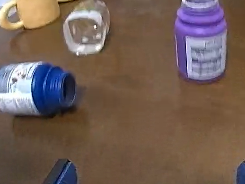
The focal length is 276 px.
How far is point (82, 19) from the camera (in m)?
0.393
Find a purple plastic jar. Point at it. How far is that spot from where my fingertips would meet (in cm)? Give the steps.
Where the fingertips would meet: at (158, 165), depth ~ 12.9 cm
Purple plastic jar: at (200, 39), depth ~ 30.0 cm
Forward = object depth - fingertip depth = 30.0 - 12.9 = 17.1 cm
Right of the fingertips ~ 4.7 cm
Down from the fingertips ~ -9.2 cm
Distance = sqrt(forward**2 + right**2 + down**2) = sqrt(17.1**2 + 4.7**2 + (-9.2)**2) = 20.0 cm
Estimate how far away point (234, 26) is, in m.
0.450
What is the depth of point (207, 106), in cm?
30.7
